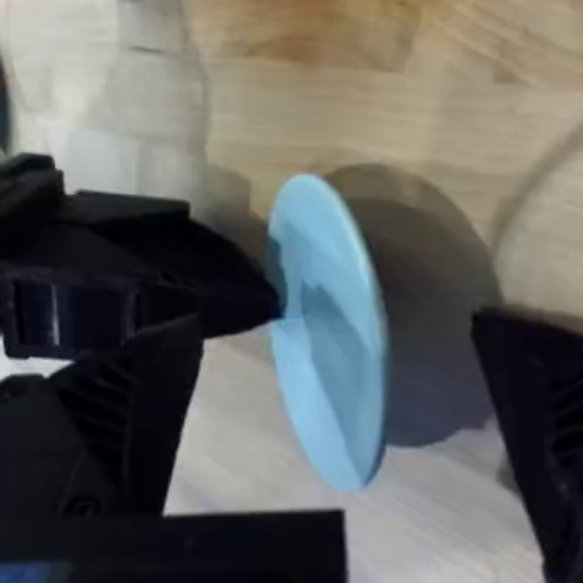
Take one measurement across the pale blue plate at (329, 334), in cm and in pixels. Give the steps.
Physical span ≈ 10.6 cm
Edges: (325, 183), (333, 484)
Apparent span = √((333 − 325)² + (484 − 183)²) = 301 px
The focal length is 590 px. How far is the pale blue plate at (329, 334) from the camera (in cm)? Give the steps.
Depth = focal length × physical span ÷ apparent span = 590 × 10.6 ÷ 301 = 20.8 cm
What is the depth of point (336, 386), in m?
0.204
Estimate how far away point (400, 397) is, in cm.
23.4
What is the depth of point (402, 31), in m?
0.200
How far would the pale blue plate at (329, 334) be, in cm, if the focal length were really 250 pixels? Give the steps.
Depth = focal length × physical span ÷ apparent span = 250 × 10.6 ÷ 301 = 8.8 cm
